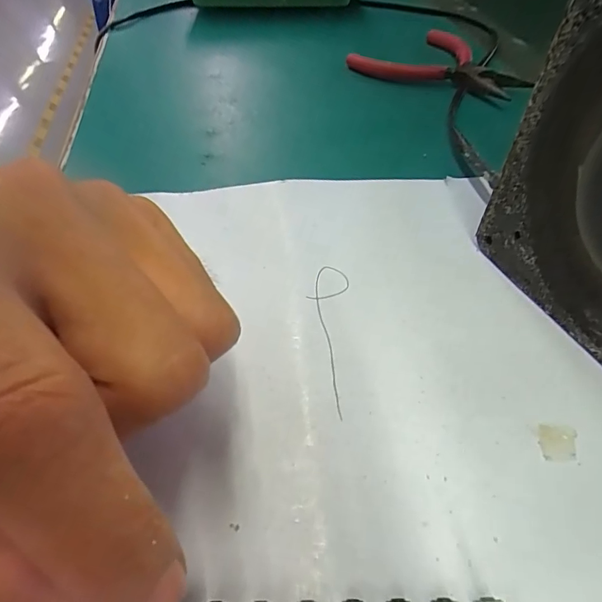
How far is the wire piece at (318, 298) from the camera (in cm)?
16.3
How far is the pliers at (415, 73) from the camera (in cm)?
30.8
